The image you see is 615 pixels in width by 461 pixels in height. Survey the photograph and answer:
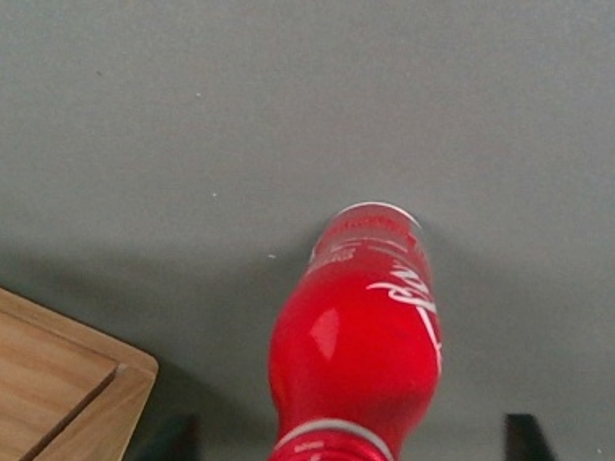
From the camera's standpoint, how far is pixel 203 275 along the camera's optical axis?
0.30m

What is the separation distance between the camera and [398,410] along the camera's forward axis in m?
0.15

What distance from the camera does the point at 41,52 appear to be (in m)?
0.29

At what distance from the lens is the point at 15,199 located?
30.6 cm

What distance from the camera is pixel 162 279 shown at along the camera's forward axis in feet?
1.01

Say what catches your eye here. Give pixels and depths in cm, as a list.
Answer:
- bottle (352, 348): 16.2 cm

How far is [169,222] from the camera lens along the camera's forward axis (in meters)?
0.30

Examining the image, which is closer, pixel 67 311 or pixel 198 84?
pixel 198 84

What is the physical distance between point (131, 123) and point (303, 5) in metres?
0.09

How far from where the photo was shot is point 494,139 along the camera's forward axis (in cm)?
27.0

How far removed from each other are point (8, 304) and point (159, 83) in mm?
119

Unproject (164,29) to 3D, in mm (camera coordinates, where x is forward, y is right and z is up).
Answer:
(278, -61, 87)

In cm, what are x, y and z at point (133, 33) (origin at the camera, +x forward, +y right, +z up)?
(28.0, -7.5, 8.6)

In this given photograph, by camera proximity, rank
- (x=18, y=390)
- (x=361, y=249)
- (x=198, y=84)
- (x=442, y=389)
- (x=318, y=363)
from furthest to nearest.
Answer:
(x=442, y=389) → (x=198, y=84) → (x=18, y=390) → (x=361, y=249) → (x=318, y=363)

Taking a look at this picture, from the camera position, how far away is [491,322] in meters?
0.29

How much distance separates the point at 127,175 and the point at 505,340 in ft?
0.64

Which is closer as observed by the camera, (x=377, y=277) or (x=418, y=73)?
(x=377, y=277)

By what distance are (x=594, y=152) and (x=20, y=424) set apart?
0.26 meters
